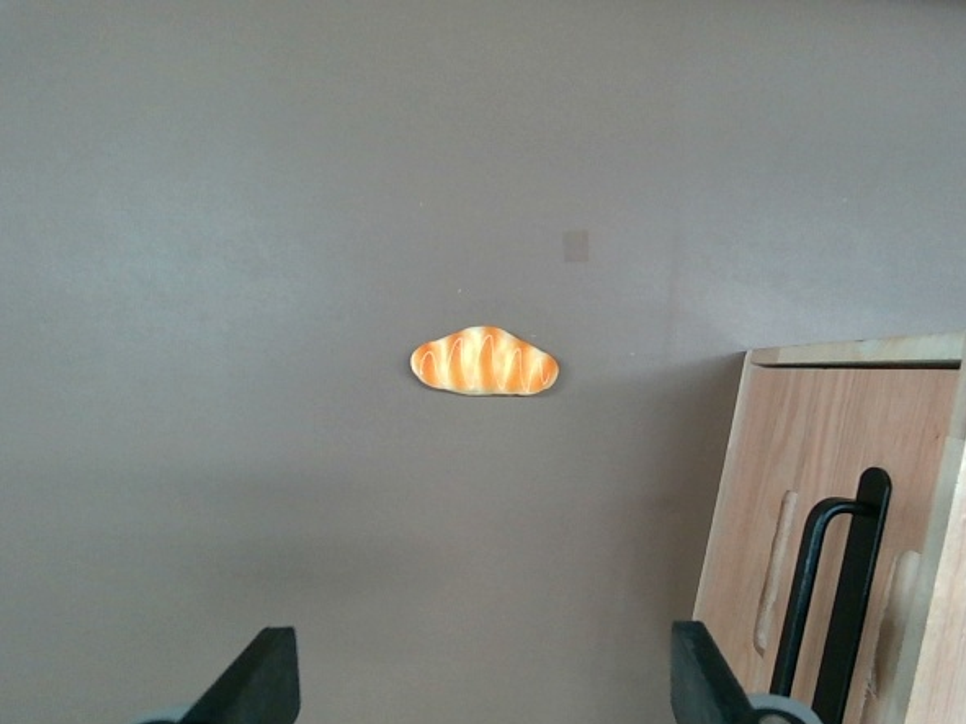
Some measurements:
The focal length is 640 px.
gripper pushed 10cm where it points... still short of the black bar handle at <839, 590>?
yep
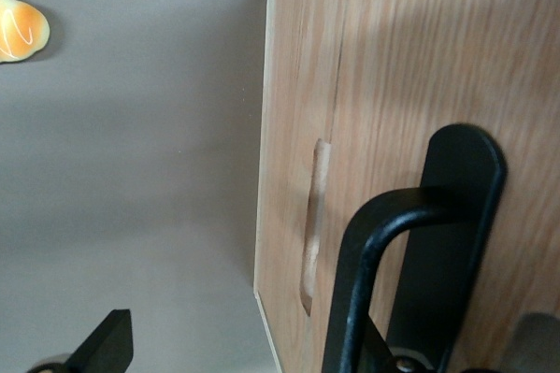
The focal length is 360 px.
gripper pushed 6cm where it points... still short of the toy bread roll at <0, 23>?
yep
